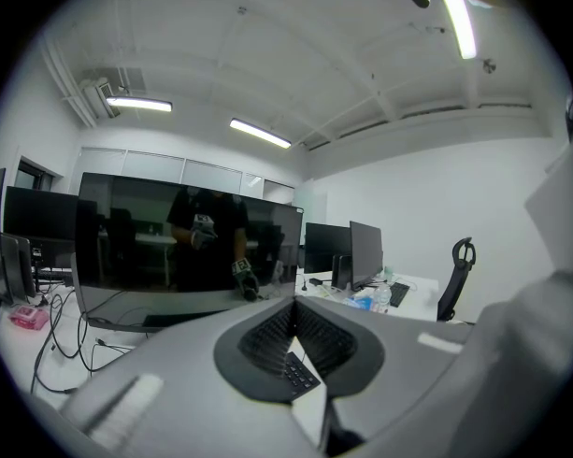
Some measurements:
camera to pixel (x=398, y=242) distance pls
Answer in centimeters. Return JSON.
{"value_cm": 179.3}
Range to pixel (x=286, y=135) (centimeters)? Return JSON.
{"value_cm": 316.1}
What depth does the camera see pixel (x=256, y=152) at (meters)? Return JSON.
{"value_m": 2.881}
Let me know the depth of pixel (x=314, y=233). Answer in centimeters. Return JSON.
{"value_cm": 98.7}
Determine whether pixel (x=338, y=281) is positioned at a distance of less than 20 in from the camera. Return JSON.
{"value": false}
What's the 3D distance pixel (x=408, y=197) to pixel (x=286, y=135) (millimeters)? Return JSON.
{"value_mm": 3001}
